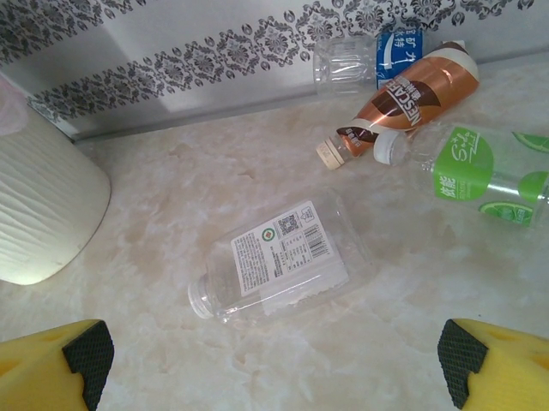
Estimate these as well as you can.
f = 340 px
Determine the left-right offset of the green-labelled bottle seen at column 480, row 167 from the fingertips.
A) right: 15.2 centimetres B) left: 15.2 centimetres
A
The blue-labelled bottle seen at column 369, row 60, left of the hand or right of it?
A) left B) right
B
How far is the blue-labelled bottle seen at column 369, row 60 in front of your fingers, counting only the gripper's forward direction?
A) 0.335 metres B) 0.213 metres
A
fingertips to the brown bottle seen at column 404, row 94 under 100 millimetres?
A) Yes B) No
B
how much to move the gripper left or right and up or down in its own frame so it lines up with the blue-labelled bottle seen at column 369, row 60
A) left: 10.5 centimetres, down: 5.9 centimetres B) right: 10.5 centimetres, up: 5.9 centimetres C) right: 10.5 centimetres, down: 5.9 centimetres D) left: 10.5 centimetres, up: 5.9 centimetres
B
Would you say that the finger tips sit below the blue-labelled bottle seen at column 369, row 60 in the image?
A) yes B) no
A
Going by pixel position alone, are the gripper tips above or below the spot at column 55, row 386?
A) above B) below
A
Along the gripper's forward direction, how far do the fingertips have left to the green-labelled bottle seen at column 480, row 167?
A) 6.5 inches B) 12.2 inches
A
